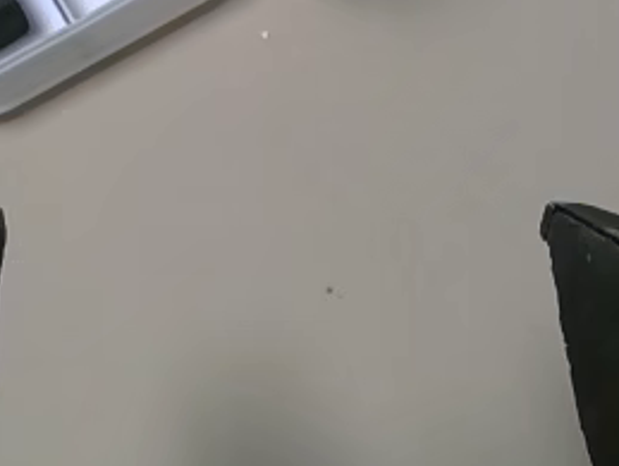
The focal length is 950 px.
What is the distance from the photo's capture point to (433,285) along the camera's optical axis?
0.21 m

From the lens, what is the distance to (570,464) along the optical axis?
0.20m

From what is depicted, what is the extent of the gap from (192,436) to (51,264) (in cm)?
5.0

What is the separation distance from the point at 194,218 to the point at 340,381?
0.05m

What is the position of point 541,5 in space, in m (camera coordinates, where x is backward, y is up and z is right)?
(-0.226, 0.054, 0.054)

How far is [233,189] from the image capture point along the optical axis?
21.5 cm

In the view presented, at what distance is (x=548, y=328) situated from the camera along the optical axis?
0.21 meters

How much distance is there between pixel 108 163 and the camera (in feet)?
0.71

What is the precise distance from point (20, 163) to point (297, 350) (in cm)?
7.8

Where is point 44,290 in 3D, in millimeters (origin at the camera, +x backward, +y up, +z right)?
(-209, -13, -60)

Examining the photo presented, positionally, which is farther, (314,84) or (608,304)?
(314,84)

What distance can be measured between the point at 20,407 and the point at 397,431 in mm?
81

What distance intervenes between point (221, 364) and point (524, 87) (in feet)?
0.31

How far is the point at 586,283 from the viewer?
0.390 feet

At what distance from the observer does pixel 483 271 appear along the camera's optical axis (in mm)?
209

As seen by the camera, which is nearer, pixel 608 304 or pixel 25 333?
pixel 608 304

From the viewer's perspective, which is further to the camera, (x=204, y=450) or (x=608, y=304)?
(x=204, y=450)

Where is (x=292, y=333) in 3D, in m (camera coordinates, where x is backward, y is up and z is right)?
(-0.206, -0.022, -0.004)

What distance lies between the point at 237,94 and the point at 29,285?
66 millimetres

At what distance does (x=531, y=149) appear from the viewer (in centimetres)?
21.6

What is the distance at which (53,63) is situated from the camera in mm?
214
